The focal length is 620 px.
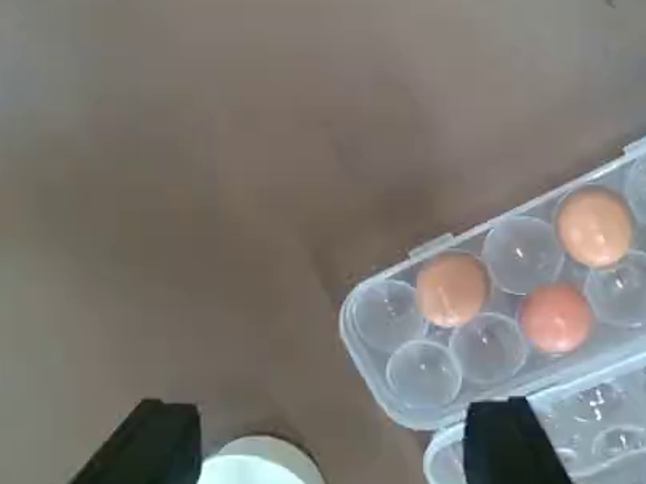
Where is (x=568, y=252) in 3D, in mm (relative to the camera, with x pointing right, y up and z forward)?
(152, -7, 374)

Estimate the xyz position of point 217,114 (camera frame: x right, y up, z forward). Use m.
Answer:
(-0.072, 0.088, 0.432)

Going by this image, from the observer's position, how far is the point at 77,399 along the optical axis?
0.519 m

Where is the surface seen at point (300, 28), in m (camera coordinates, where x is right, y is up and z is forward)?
(-0.014, 0.141, 0.404)

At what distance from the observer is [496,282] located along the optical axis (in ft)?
1.292

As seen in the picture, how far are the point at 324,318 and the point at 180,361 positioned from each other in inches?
4.77

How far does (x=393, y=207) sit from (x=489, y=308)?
0.304 ft

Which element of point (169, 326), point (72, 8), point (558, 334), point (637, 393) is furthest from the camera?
point (169, 326)

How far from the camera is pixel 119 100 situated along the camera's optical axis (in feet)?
1.463

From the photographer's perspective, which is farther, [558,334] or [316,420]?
[316,420]

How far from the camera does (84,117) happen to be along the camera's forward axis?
45.6 cm

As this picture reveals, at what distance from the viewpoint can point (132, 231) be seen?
1.542 ft

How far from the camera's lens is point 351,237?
43.2 cm

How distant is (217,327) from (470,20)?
282 mm

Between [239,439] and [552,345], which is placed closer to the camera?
[552,345]

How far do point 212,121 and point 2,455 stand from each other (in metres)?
0.346

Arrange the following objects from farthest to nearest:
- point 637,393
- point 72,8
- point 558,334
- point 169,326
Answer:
point 169,326, point 72,8, point 637,393, point 558,334

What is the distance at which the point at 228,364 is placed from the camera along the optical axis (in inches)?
18.88

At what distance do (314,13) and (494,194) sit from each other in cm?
16.7

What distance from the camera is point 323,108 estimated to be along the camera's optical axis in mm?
414

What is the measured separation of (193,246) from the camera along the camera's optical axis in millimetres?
461

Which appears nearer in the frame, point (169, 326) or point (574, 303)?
point (574, 303)

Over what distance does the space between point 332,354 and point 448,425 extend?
9.6 cm
